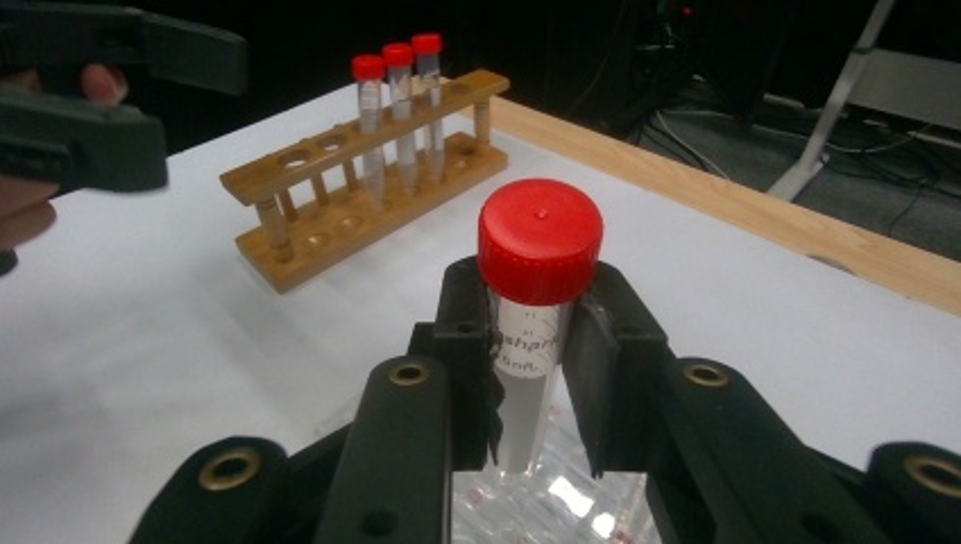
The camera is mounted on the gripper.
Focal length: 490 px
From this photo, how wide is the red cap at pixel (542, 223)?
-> 1.6 cm.
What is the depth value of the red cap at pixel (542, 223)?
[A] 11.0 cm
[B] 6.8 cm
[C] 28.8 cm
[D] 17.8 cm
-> B
